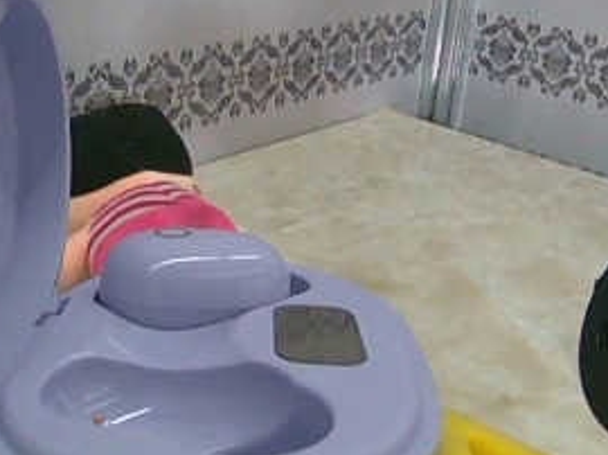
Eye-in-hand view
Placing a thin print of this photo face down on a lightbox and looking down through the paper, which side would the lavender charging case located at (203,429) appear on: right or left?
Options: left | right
right

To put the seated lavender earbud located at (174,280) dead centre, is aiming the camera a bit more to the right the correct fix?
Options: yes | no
no

